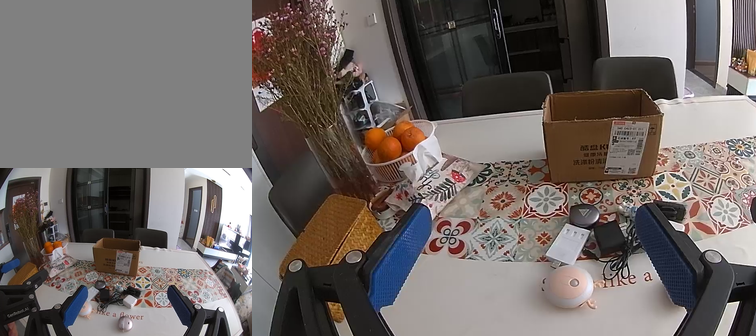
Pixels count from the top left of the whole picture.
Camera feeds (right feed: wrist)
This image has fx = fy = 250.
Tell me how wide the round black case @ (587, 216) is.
5.5 centimetres

